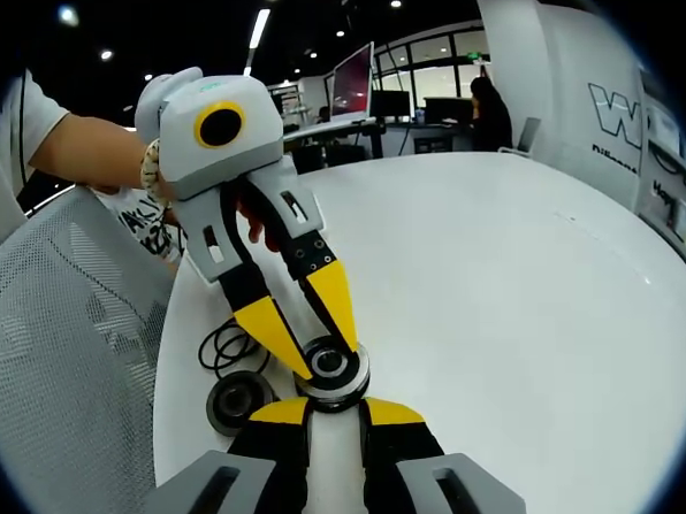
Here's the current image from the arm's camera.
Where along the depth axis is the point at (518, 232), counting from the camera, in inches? Around 9.8 inches.
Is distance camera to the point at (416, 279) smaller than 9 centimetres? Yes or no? No.
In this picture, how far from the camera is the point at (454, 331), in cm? Around 14.8 centimetres.
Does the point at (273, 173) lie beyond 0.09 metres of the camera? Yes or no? Yes.
